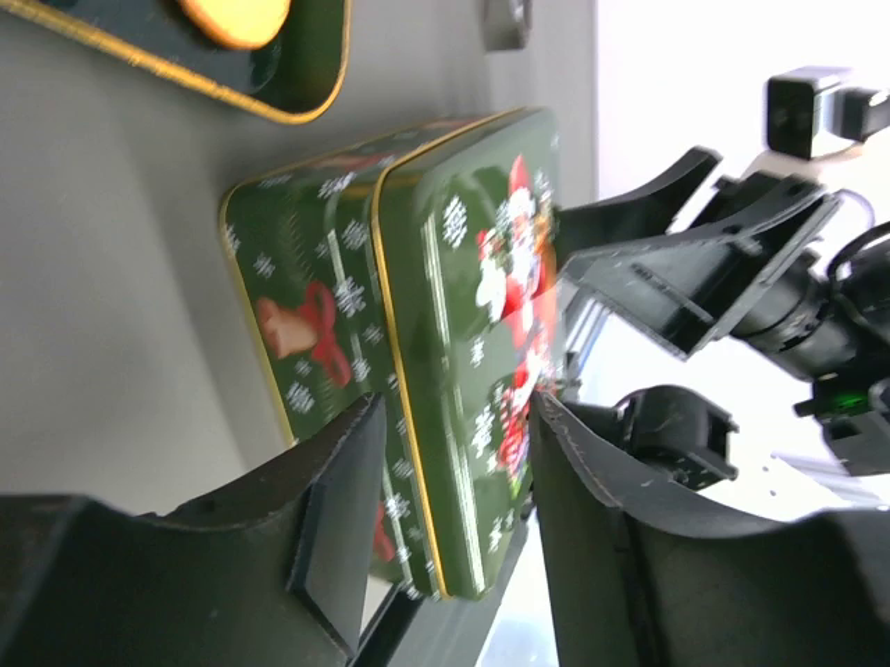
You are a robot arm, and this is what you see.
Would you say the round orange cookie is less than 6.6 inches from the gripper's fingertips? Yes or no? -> Yes.
